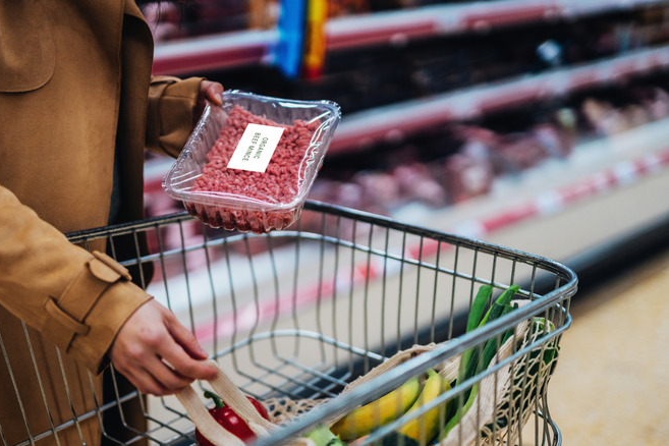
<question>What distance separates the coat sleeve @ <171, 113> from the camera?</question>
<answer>114.3 centimetres</answer>
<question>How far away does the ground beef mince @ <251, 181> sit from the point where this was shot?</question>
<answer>99.5 centimetres</answer>
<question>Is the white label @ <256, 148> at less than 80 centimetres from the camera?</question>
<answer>no</answer>
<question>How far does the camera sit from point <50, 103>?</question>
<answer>96.1 centimetres</answer>
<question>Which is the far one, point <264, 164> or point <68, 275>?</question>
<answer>point <264, 164></answer>
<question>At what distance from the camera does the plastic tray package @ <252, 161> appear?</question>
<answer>101.5 centimetres</answer>
